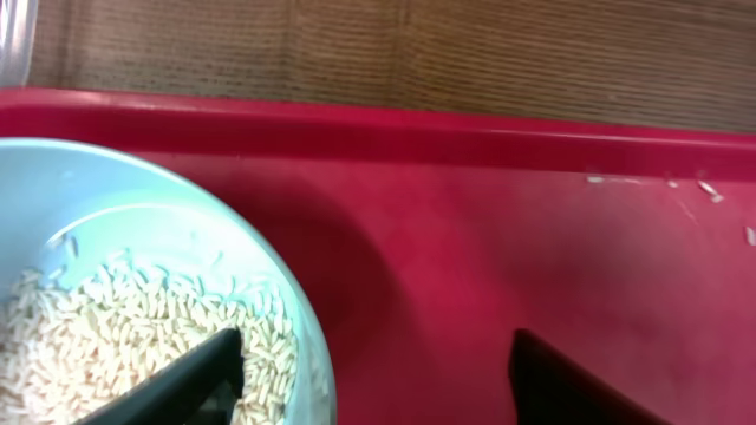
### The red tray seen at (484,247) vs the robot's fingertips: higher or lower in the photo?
higher

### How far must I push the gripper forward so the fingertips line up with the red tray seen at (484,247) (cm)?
4.6

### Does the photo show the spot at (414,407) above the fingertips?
no

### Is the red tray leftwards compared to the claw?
no

